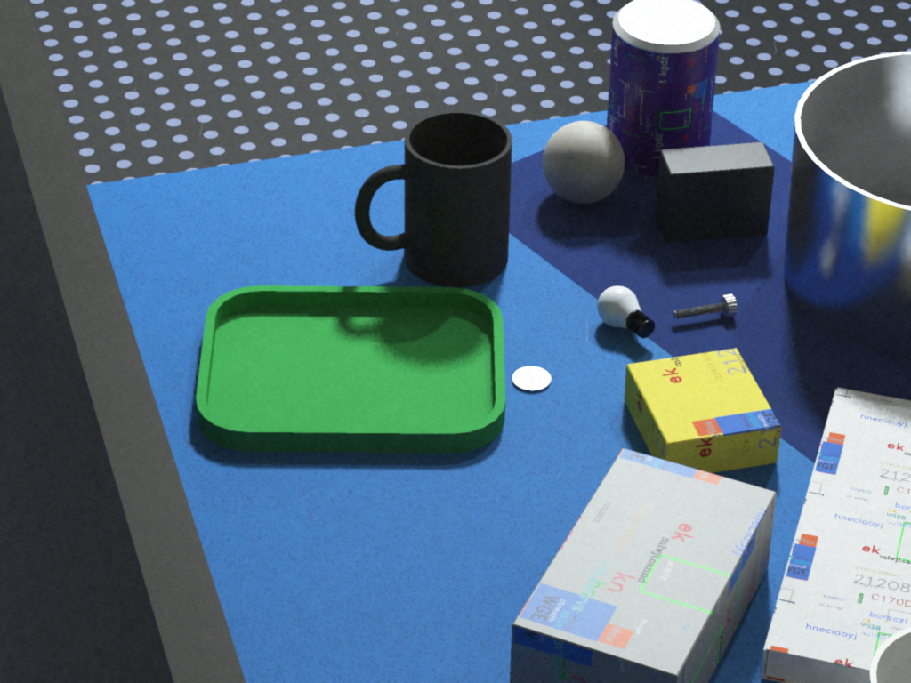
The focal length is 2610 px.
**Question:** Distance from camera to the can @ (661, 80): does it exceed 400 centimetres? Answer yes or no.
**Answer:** No.

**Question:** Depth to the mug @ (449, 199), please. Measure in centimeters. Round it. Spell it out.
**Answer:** One hundred sixty-nine centimetres.

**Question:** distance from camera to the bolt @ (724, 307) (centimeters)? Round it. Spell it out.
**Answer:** One hundred seventy centimetres.

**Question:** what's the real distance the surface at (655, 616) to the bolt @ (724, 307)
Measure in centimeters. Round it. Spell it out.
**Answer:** Thirty-six centimetres.

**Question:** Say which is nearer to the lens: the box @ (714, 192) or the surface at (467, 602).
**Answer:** The surface at (467, 602).

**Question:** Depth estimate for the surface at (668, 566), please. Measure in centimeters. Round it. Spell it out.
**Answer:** One hundred forty-two centimetres.

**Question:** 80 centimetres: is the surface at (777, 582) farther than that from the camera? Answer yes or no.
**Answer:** Yes.

